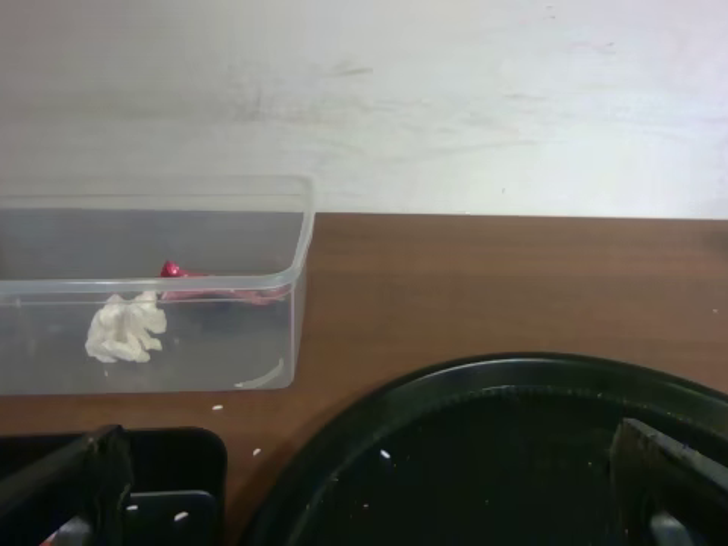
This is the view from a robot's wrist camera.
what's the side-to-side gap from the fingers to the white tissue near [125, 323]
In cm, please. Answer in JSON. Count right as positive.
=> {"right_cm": -15.1}
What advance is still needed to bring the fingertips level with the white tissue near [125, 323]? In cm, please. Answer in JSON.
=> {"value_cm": 18.4}
